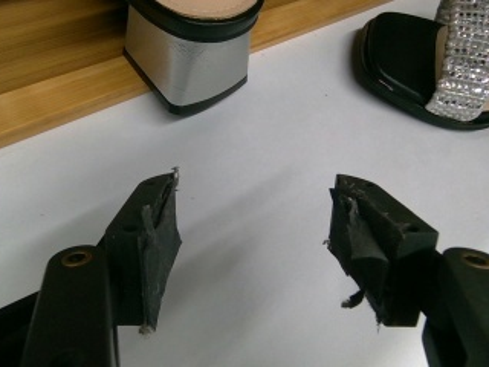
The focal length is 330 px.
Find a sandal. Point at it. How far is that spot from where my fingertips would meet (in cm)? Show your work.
Where the fingertips would meet: pixel (257, 202), depth ≈ 11.2 cm
Sandal: pixel (188, 34), depth ≈ 12.8 cm
Ahead = object depth - fingertip depth = 12.8 - 11.2 = 1.6 cm
Right of the fingertips ≈ -2.5 cm
Down from the fingertips ≈ -6.4 cm
Straight-line distance = √(ahead² + right² + down²) = √(1.6² + (-2.5)² + (-6.4)²) = 7.1 cm
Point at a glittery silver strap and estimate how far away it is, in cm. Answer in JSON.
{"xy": [474, 19], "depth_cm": 20.0}
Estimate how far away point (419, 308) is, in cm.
7.6
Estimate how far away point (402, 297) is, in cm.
7.5
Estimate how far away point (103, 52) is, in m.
0.18
